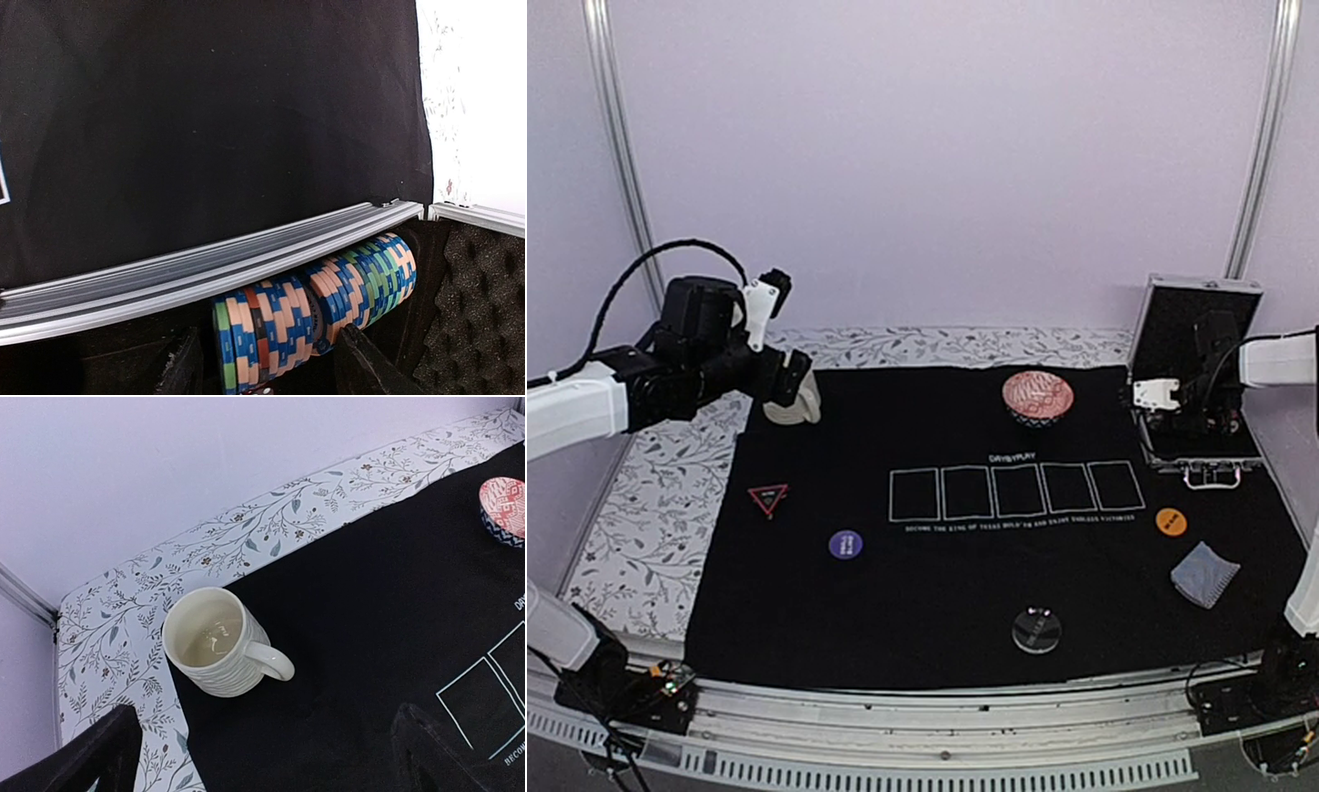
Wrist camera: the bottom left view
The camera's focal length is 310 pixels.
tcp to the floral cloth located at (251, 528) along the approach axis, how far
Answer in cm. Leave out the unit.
39.2
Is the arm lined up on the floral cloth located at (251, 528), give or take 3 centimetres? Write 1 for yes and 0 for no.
0
